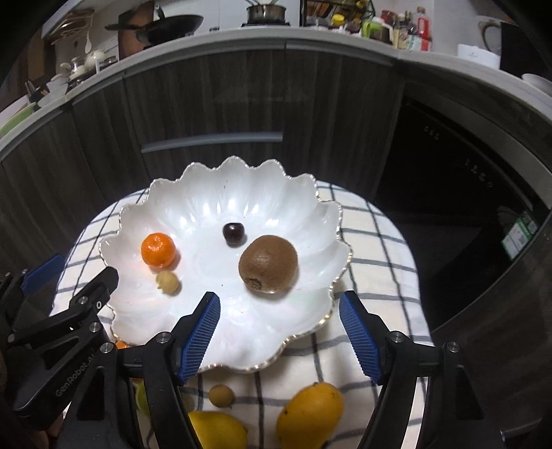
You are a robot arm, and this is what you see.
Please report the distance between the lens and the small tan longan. 0.214 m
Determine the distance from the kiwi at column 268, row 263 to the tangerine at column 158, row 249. 0.137 m
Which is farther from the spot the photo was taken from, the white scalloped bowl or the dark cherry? the white scalloped bowl
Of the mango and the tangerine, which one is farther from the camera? the tangerine
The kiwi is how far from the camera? 0.202 m
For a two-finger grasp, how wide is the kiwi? 0.060 m
